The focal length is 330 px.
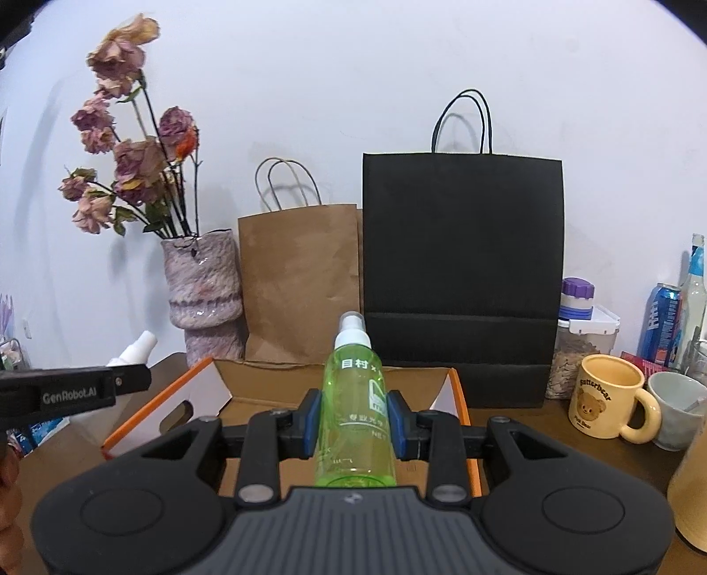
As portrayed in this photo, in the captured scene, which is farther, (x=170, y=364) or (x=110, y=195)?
(x=170, y=364)

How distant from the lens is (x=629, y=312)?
43.0cm

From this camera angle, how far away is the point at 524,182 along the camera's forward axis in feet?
1.072

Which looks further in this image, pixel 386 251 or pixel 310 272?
pixel 310 272

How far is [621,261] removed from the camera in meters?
0.410

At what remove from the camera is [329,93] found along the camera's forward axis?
17.29 inches

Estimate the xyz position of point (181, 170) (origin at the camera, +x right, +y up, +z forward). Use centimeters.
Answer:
(-24.2, 20.8, 37.8)

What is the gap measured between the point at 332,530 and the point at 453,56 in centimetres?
57.7

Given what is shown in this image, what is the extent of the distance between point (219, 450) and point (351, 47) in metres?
0.581

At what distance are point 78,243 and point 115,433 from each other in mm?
775

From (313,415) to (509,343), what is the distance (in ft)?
1.132

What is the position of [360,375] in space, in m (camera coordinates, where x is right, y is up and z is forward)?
(0.002, -0.023, 0.135)

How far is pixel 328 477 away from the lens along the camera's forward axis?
0.096 metres

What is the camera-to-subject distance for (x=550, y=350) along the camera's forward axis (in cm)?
37.1

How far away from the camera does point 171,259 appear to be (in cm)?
45.1

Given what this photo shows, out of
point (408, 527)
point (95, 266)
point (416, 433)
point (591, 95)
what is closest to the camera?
point (408, 527)

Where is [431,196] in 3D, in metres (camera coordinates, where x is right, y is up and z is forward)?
(0.091, 0.146, 0.364)

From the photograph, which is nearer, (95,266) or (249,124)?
(249,124)

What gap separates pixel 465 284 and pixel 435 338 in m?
0.078

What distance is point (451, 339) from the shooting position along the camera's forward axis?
15.82 inches

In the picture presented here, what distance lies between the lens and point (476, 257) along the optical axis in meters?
0.368

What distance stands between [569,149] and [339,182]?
0.378 meters

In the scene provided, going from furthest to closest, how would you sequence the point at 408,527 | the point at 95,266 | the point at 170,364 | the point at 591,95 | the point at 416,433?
the point at 95,266, the point at 170,364, the point at 591,95, the point at 416,433, the point at 408,527
